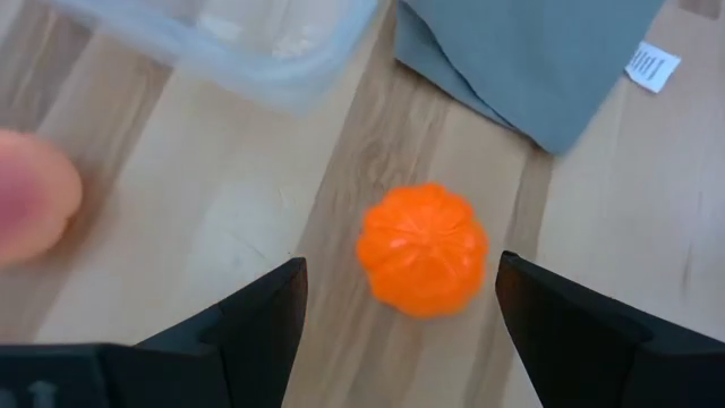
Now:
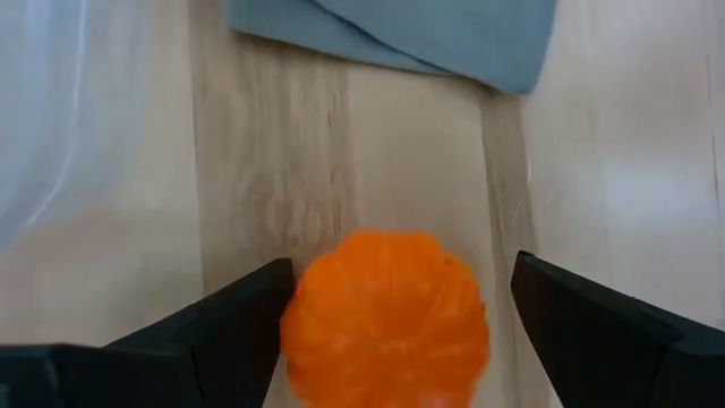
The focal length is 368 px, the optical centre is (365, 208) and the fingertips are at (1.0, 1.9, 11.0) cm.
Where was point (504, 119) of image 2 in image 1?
[540, 168]
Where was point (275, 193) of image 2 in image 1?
[381, 155]
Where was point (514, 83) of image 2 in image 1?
[553, 146]
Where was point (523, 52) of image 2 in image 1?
[565, 129]
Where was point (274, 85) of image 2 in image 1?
[406, 97]
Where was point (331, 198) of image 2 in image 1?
[412, 172]
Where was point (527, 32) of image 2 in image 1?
[572, 118]
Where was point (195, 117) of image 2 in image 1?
[355, 97]
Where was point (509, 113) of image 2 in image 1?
[544, 165]
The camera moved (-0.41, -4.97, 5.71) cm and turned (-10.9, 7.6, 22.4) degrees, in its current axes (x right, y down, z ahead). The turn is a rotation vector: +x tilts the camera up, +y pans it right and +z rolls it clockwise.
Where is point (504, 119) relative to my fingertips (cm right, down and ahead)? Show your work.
Same point in image 1: (540, 168)
Lens distortion: small
With the camera's turn undone = (540, 168) rotated by (10.9, -7.6, -22.4) degrees = (451, 44)
Parallax in y = 44 − 119 = -75 px
Pixels from centre = 44 − 208 = -164 px
Depth = (focal length × move down − pixels from centre × move ahead) / parallax = (368 × (-4.97) − (-164) × 5.71) / (-75) = (-1828.96 − (-936.44)) / (-75) = -892.52 / (-75) = 11.9 cm
Right of the camera = (x − centre x) × depth / focal length = (504 − 365) × 11.9 / 368 = 4.5 cm
Down from the camera = (y − centre y) × depth / focal length = (119 − 208) × 11.9 / 368 = -2.9 cm
Offset = (right, down, depth) − fingertips = (4.5, -2.9, 11.9) − (1.0, 1.9, 11.0) = (3.5, -4.8, 0.9) cm
Between the fingers? no
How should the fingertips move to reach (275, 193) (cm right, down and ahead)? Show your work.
Same point in image 1: (381, 155)
Lens distortion: small
With the camera's turn undone = (381, 155) rotated by (10.9, -7.6, -22.4) degrees = (296, 89)
Parallax in y = 89 − 193 = -104 px
Pixels from centre = 89 − 208 = -119 px
Depth = (focal length × move down − pixels from centre × move ahead) / parallax = (368 × (-4.97) − (-119) × 5.71) / (-104) = (-1828.96 − (-679.49)) / (-104) = -1149.47 / (-104) = 11.1 cm
Right of the camera = (x − centre x) × depth / focal length = (275 − 365) × 11.1 / 368 = -2.7 cm
Down from the camera = (y − centre y) × depth / focal length = (193 − 208) × 11.1 / 368 = -0.5 cm
Offset = (right, down, depth) − fingertips = (-2.7, -0.5, 11.1) − (1.0, 1.9, 11.0) = (-3.7, -2.4, 0.1) cm
Between the fingers? no
